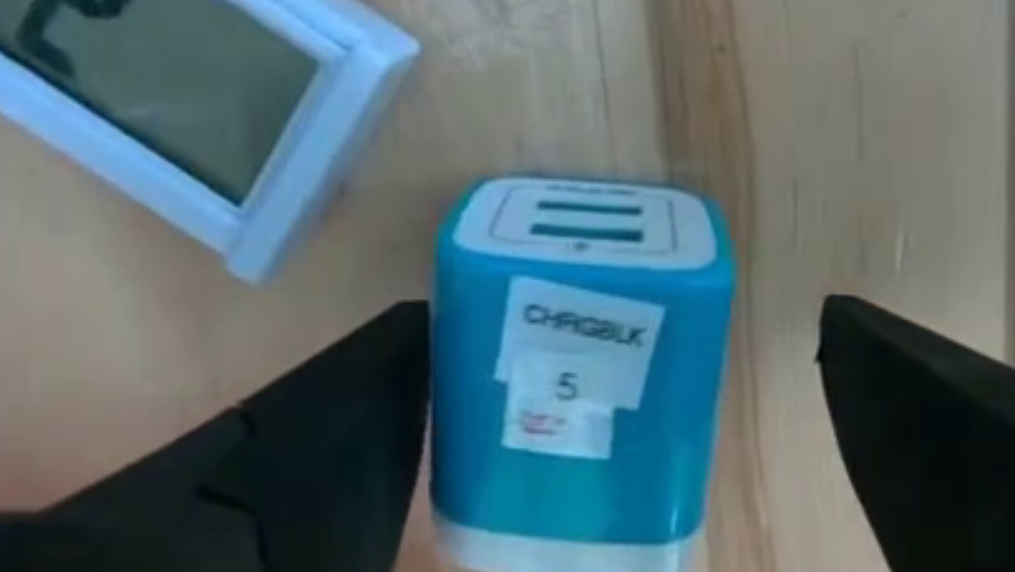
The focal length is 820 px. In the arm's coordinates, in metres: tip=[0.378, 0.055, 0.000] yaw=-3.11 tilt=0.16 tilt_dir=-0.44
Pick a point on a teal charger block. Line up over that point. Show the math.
Teal charger block: pixel (575, 386)
Where the gripper would land: (645, 341)
Gap right in the picture ≈ -0.007 m
Gap up in the picture ≈ 0.005 m, ignoring height (the point only appears below the landing spot because of the viewpoint)
Picture right, in the arm's axes = (cos(yaw), sin(yaw)) = (cos(-3.11), sin(-3.11)) = (-1.000, -0.032)
Picture up, in the arm's axes = (-sin(yaw), cos(yaw)) = (0.032, -1.000)
Move = gap right * picture right + gap up * picture up = -0.007 * (-1.000, -0.032) + 0.005 * (0.032, -1.000) = (0.007, -0.005) m
New position = tip + move = (0.378, 0.055) + (0.007, -0.005) = (0.385, 0.050) m
Length of the move = sqrt(0.007^2 + (-0.005)^2) = 0.009 m
Lined up to begin with (within 0.02 m)? 0.009 < 0.02, so yes
